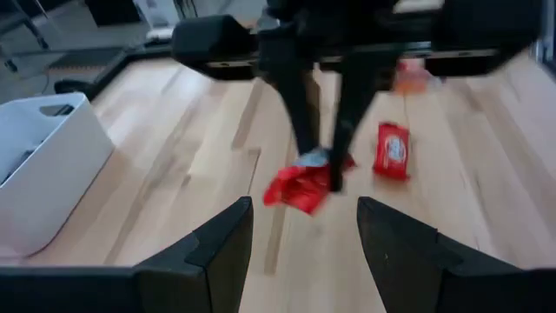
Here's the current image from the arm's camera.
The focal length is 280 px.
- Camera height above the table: 9.3in
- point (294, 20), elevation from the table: 7.1in
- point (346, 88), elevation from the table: 6.0in
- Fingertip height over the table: 5.7in
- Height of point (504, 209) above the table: 0.0in
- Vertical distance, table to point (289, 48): 6.7in
